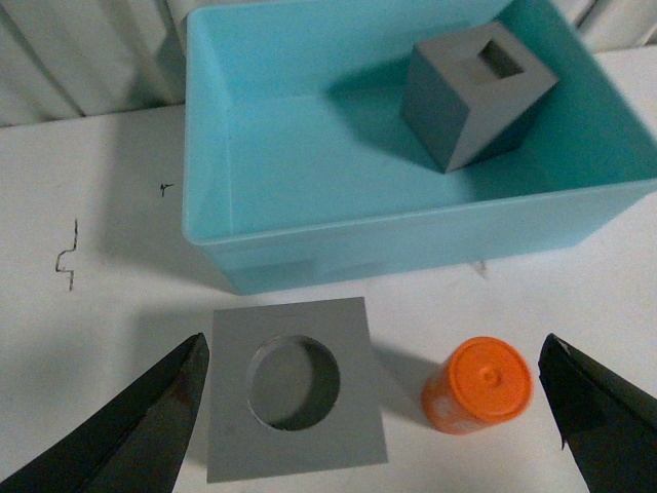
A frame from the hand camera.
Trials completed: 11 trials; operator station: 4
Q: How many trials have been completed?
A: 11 trials
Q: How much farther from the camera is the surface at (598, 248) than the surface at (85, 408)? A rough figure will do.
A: 6 centimetres
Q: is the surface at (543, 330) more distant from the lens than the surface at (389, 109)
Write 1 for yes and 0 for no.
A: 0
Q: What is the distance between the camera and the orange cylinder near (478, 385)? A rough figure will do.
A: 22 centimetres
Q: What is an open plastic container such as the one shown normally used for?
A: Storing or holding items
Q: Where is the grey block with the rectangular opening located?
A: Inside the turquoise bin
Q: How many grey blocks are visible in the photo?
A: Two
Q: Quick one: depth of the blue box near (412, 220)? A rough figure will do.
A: 25 centimetres
